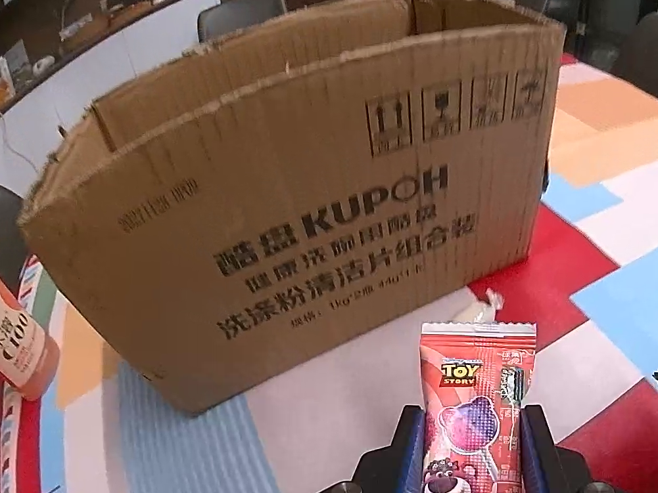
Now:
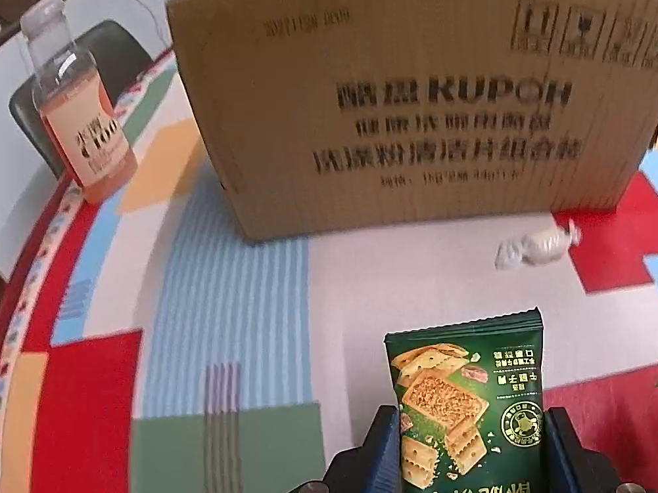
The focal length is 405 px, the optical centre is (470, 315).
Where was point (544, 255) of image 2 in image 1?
hidden
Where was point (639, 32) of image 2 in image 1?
[501, 86]
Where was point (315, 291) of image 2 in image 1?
[271, 448]
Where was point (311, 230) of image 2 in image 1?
[245, 387]
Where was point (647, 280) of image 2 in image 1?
[582, 319]
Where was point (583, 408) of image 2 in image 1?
hidden
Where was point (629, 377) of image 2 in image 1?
[594, 426]
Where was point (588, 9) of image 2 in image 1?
[441, 84]
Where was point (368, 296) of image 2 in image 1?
[321, 437]
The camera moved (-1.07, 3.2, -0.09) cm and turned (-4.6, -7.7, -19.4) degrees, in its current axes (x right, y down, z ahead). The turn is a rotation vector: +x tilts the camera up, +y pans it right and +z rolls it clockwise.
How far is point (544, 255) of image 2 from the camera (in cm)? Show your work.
Match in image 1: hidden, so can't triangulate
Depth: about 21.6 cm
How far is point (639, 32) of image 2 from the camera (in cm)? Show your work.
Match in image 1: (501, 86)
Lens distortion: too large to triangulate
Depth: about 13.3 cm
